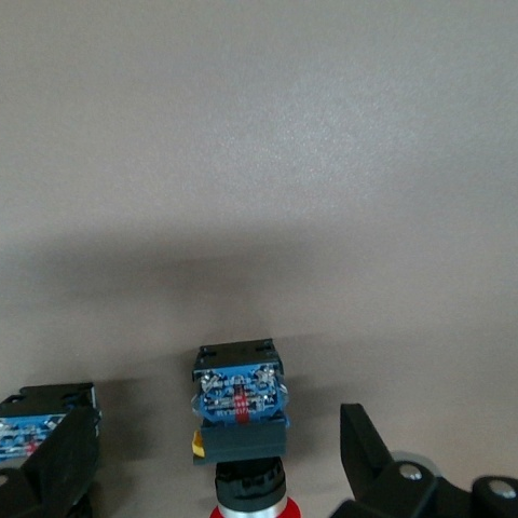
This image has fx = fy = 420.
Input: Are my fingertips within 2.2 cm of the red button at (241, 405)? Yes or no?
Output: yes
